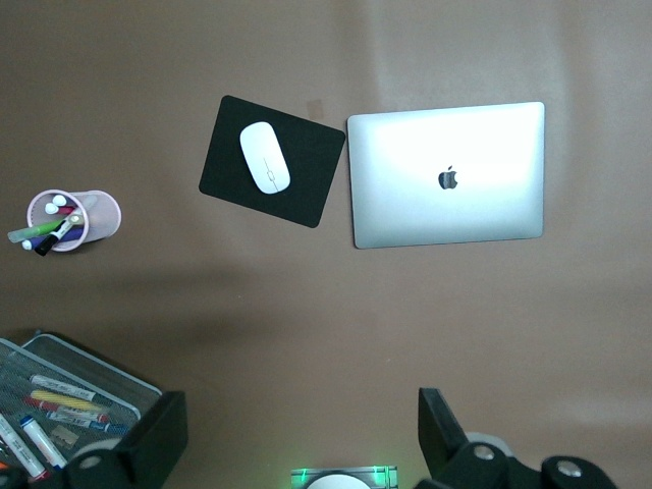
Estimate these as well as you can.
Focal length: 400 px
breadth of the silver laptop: 0.21m
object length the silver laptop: 0.30m
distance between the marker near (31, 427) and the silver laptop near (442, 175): 0.71m
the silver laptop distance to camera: 0.62m
